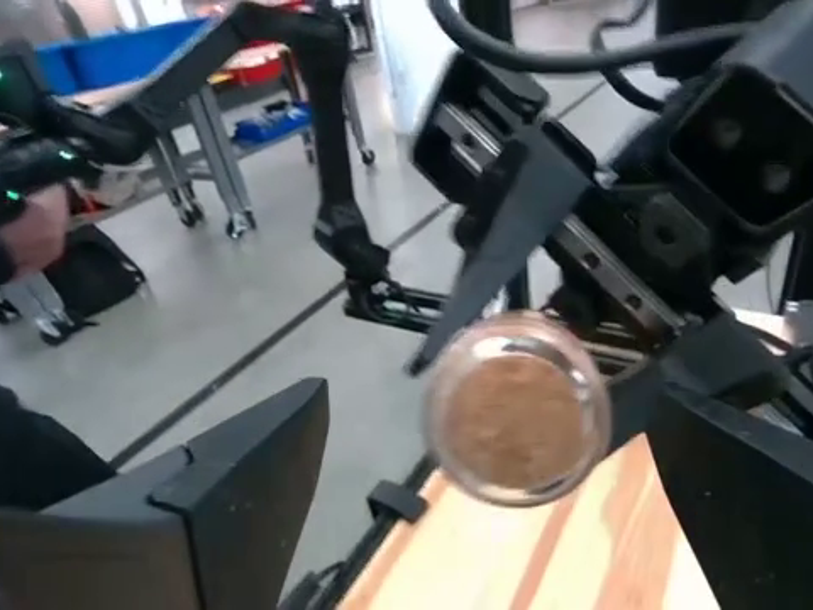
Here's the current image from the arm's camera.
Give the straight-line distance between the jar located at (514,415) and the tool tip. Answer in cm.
0.5 centimeters
